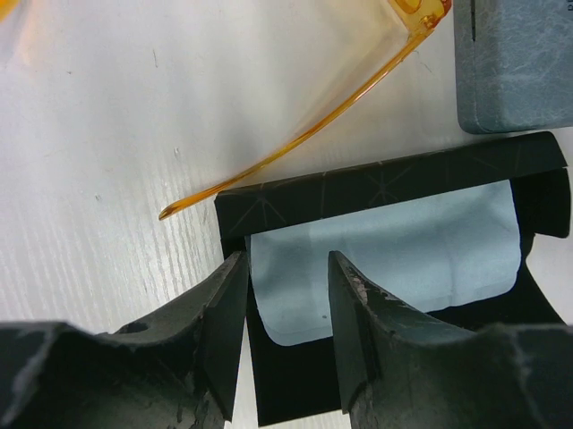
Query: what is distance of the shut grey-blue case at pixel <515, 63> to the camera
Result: 14.7cm
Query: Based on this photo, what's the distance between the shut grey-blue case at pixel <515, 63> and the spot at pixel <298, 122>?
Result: 9.7cm
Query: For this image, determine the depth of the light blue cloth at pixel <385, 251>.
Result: 17.5cm
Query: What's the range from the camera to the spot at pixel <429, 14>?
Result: 14.9cm
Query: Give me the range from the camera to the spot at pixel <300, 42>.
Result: 16.9cm
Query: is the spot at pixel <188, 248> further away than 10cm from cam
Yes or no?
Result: yes
